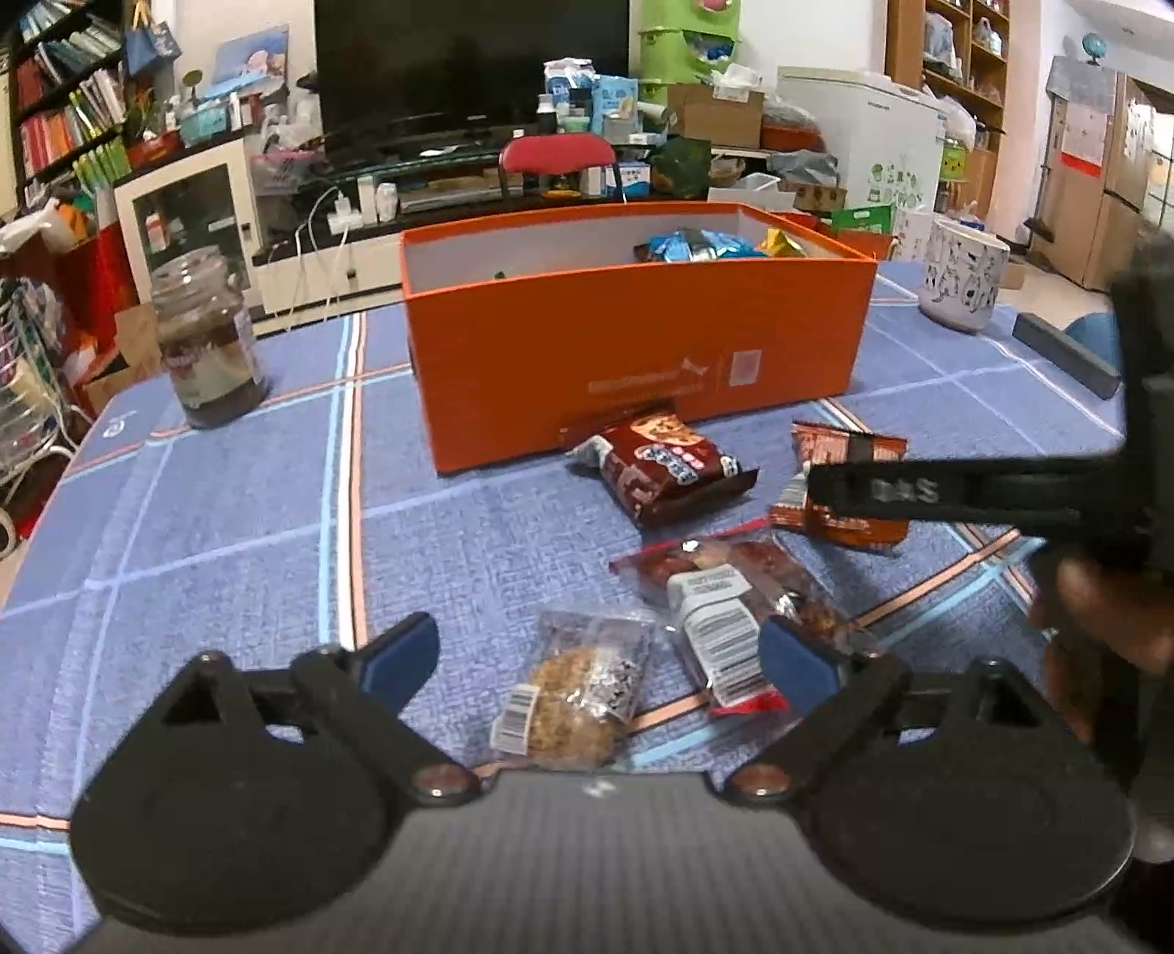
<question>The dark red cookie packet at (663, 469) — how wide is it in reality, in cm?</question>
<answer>The real-world width of the dark red cookie packet at (663, 469) is close to 6 centimeters.</answer>
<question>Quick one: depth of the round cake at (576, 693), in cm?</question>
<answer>The z-distance from the camera to the round cake at (576, 693) is 17 centimeters.</answer>
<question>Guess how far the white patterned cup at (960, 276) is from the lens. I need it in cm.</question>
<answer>The white patterned cup at (960, 276) has a depth from the camera of 45 centimeters.</answer>
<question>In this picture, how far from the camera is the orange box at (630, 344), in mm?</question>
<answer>The camera sees the orange box at (630, 344) at a depth of 279 millimeters.</answer>
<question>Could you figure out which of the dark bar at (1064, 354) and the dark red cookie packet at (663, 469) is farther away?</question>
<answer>Between the dark bar at (1064, 354) and the dark red cookie packet at (663, 469), the greater distance from the camera belongs to the dark bar.</answer>
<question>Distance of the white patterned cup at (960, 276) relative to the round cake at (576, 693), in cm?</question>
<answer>As the crow flies, the round cake at (576, 693) to the white patterned cup at (960, 276) is 55 centimeters.</answer>
